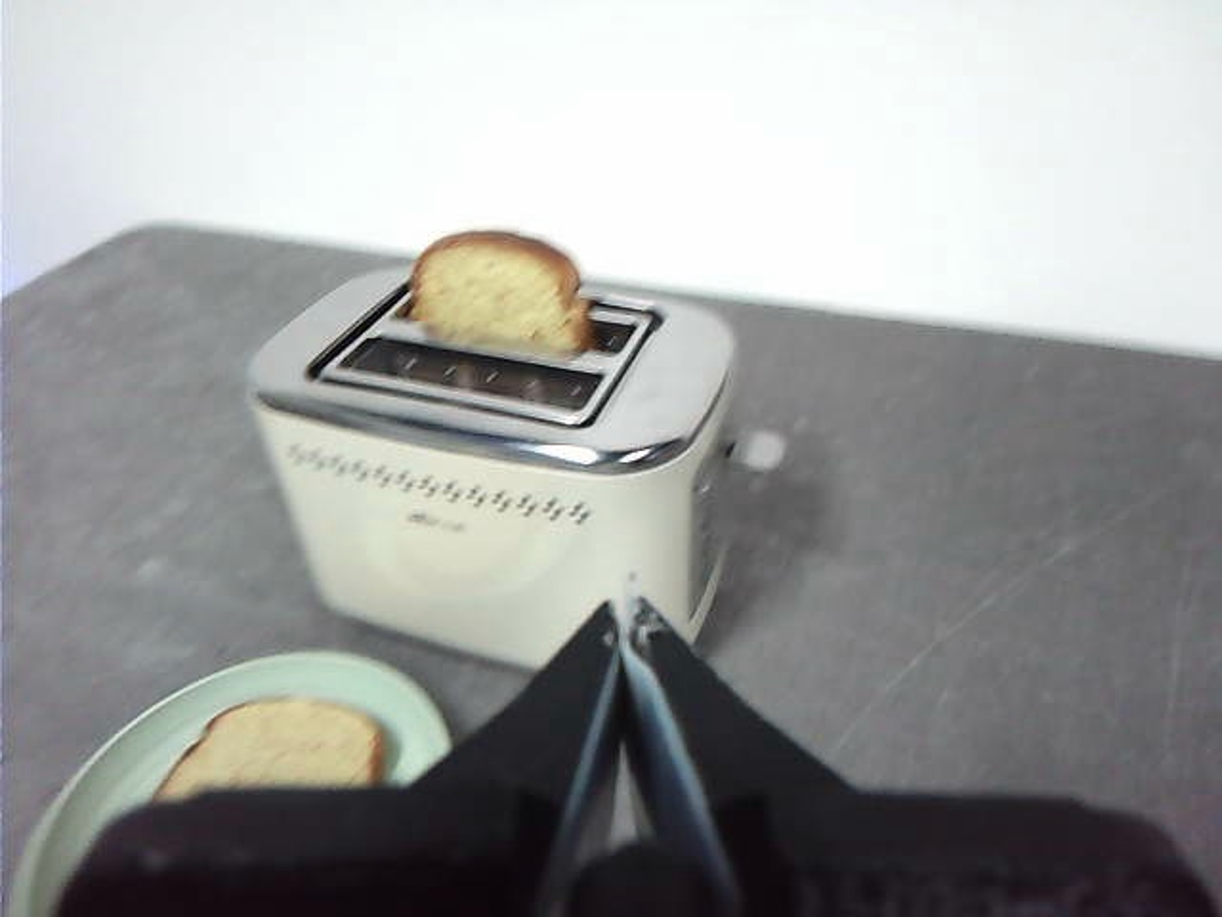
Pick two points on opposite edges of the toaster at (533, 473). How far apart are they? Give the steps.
Real size ~ 23.6 cm
Edge pixels: (266, 449), (717, 491)
Size in the image = sqrt((717 - 266)**2 + (491 - 449)**2) = 453 px
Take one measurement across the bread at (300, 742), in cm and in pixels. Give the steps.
Real size ~ 10.2 cm
Edge pixels: (188, 751), (380, 737)
Size in the image = sqrt((380 - 188)**2 + (751 - 737)**2) = 193 px
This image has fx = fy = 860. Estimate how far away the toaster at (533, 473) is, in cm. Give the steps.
Depth = focal length * real size / size in the image = 860 * 23.6 / 453 = 44.8 cm
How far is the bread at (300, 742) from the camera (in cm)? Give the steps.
Depth = focal length * real size / size in the image = 860 * 10.2 / 193 = 45.5 cm
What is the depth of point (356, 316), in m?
0.481
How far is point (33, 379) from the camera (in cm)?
78.9
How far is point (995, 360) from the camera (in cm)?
74.9
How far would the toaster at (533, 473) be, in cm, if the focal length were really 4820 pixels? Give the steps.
Depth = focal length * real size / size in the image = 4820 * 23.6 / 453 = 251.1 cm
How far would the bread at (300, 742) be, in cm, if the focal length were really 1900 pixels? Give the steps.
Depth = focal length * real size / size in the image = 1900 * 10.2 / 193 = 100.4 cm
